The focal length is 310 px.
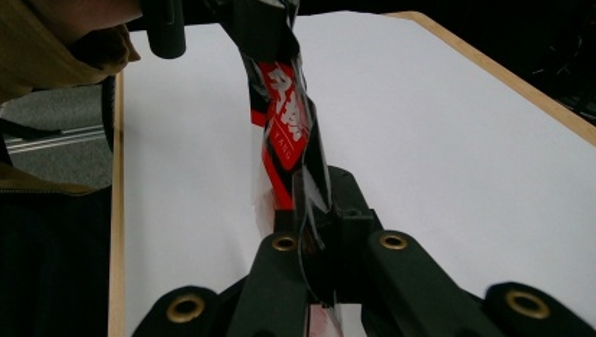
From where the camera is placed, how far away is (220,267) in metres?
0.243

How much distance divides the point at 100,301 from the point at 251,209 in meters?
0.149

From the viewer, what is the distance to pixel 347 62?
466 millimetres

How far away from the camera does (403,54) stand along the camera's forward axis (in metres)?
0.497

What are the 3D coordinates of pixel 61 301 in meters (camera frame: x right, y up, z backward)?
(-0.185, -0.104, -0.240)

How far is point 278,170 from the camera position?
110 millimetres

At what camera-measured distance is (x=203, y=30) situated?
1.677ft

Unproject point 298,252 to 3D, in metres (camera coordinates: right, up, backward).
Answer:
(0.000, -0.019, -0.069)

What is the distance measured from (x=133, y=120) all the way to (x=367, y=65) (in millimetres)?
327

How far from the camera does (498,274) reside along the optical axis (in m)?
0.250

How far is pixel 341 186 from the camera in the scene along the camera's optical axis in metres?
0.094

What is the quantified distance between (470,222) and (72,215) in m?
0.414

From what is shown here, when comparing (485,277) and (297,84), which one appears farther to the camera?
(485,277)

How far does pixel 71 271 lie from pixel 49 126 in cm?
139.2

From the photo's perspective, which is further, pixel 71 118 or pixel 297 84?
pixel 71 118

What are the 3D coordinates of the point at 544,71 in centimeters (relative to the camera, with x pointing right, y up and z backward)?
(120.5, 47.5, -153.1)

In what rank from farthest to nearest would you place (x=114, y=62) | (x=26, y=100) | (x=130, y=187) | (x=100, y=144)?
(x=26, y=100) > (x=100, y=144) > (x=130, y=187) > (x=114, y=62)

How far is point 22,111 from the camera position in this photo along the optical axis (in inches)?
53.75

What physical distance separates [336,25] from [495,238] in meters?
0.436

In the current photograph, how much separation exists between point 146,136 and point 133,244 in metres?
0.133

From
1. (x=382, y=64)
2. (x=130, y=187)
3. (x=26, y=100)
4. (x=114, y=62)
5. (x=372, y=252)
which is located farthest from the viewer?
(x=26, y=100)

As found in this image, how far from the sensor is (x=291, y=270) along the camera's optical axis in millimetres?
64

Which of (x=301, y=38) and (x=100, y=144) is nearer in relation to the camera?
(x=301, y=38)
